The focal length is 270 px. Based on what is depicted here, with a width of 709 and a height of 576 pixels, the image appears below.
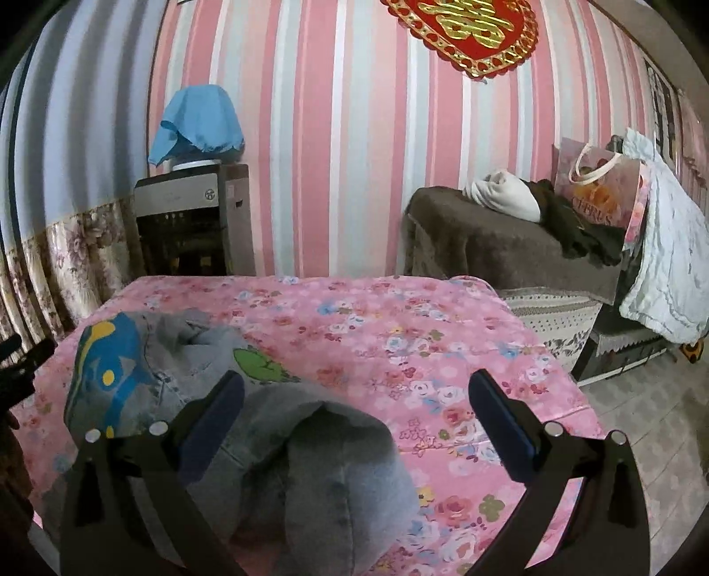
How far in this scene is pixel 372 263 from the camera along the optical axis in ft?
3.783

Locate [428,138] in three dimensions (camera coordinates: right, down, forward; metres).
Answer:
(0.291, -0.606, 0.933)

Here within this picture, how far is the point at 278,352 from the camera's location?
0.390 m

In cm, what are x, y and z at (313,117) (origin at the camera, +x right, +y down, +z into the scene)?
(-16.0, -67.4, 89.7)

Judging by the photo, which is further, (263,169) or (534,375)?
(263,169)

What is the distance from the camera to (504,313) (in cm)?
49.8

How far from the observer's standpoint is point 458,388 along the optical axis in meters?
0.316

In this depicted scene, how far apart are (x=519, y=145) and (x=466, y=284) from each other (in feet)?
2.737

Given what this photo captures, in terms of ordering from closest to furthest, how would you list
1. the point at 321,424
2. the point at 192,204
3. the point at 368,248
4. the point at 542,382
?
the point at 321,424
the point at 542,382
the point at 192,204
the point at 368,248

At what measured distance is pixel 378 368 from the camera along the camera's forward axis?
1.205ft

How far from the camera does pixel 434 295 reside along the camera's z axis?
57.1cm

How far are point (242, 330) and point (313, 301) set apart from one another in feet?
0.531

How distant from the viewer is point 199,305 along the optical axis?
505 mm

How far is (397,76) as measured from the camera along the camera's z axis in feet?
2.700

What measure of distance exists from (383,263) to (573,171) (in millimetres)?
964

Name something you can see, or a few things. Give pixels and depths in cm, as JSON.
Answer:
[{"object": "jacket", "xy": [310, 465], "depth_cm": 14.3}]

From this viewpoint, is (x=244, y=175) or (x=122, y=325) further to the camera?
(x=244, y=175)

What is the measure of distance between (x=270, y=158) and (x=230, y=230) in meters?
0.352
